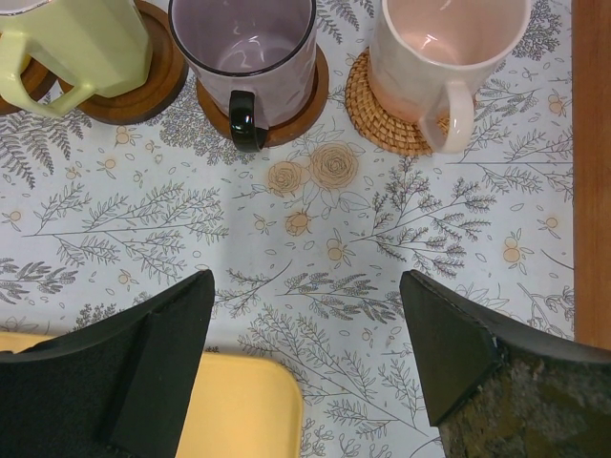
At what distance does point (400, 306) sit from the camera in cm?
28.8

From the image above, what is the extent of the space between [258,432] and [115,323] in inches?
8.84

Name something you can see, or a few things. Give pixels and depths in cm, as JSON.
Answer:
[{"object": "woven tan coaster", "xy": [377, 110], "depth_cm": 30.3}, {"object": "pink cup", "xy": [449, 38], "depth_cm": 28.3}]

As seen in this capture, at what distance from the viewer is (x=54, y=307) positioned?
29.4 centimetres

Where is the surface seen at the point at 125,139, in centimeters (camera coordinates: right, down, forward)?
(-15.4, -7.9, 31.1)

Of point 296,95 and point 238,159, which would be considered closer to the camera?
point 296,95

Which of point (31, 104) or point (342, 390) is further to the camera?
point (342, 390)

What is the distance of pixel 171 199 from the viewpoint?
11.96 inches

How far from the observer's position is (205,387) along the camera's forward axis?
28.2cm

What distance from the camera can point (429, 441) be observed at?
275mm

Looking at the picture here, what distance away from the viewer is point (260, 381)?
282 millimetres

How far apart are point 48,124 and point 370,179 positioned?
0.277m

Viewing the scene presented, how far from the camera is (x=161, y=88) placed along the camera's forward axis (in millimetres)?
304

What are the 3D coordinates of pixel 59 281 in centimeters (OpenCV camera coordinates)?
(-20.0, 3.9, 29.7)

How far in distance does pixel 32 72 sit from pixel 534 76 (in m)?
0.418

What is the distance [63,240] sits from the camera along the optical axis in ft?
0.989

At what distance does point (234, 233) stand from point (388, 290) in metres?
0.129

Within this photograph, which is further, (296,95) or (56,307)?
(56,307)
